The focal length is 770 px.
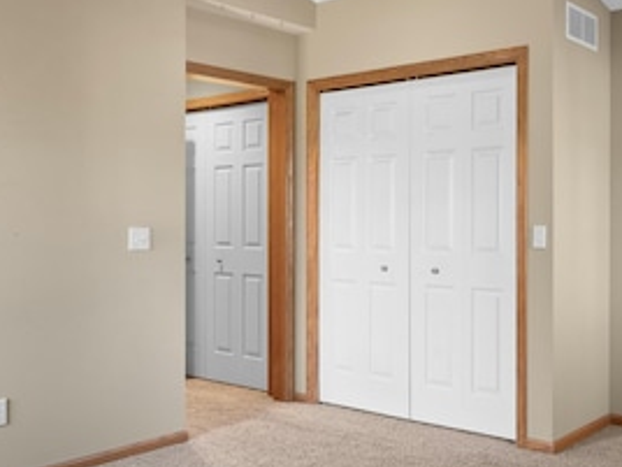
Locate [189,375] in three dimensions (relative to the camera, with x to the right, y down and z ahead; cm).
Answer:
(-90, 108, 612)

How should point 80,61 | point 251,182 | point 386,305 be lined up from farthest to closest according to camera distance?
point 251,182, point 386,305, point 80,61

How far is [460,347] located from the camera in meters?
4.38

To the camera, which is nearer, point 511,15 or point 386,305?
point 511,15

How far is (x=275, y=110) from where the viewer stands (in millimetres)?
5247

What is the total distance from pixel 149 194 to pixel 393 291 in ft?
5.04

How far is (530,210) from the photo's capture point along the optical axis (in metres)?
4.01

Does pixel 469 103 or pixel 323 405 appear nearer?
pixel 469 103

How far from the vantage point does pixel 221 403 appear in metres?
5.26

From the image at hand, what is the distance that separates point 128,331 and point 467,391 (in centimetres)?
187

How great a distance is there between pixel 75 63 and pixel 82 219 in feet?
2.50

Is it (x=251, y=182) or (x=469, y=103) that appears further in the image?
(x=251, y=182)

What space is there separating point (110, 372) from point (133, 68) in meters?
1.56

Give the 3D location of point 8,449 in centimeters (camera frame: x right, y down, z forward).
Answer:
(-135, 98, 376)

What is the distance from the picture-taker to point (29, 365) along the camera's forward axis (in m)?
3.83

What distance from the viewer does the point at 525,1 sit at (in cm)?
396

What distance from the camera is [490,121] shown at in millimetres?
4221

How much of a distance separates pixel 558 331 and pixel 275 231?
2106 millimetres

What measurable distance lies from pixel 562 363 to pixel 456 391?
689 mm

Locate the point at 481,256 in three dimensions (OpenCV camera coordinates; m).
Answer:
(0.97, 0.13, 4.27)

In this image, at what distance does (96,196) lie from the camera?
403 centimetres

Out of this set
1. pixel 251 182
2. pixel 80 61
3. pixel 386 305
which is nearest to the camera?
pixel 80 61

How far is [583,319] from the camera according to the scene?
4180 mm
